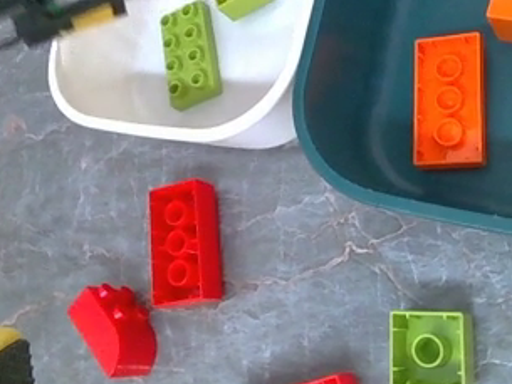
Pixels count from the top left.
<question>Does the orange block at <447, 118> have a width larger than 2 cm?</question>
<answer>yep</answer>
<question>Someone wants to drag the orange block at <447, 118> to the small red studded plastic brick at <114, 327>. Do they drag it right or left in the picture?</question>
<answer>left</answer>
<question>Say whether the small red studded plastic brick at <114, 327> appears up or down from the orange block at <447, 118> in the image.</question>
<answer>down</answer>
